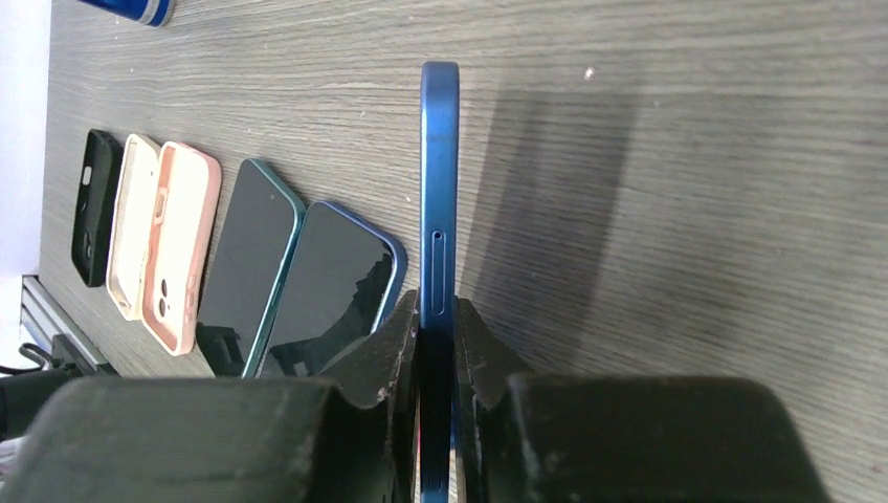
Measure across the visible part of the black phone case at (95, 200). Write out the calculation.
Physical size ≈ 15.8 cm
Opposite edges: (84, 282), (105, 132)
Size in the image = √((105 − 84)² + (282 − 132)²) = 151 px
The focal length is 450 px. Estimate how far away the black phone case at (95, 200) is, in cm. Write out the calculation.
Depth = focal length × physical size / size in the image = 450 × 15.8 / 151 = 47.1 cm
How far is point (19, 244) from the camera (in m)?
0.655
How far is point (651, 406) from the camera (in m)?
0.033
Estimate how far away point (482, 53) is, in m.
0.181
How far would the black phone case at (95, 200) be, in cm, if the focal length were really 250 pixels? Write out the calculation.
Depth = focal length × physical size / size in the image = 250 × 15.8 / 151 = 26.2 cm
